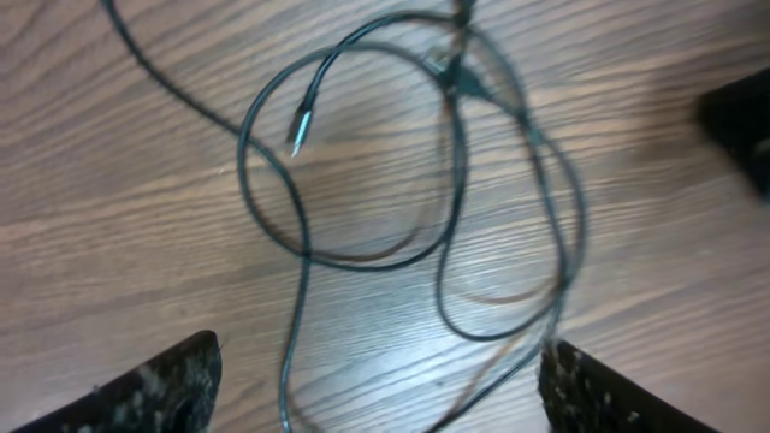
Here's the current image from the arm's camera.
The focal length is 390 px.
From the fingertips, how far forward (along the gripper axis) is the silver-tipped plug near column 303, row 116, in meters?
Roughly 0.179 m.
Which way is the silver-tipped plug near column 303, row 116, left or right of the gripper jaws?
left
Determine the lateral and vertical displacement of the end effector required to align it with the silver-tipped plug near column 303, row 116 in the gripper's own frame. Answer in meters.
Left 0.052 m, up 0.021 m.
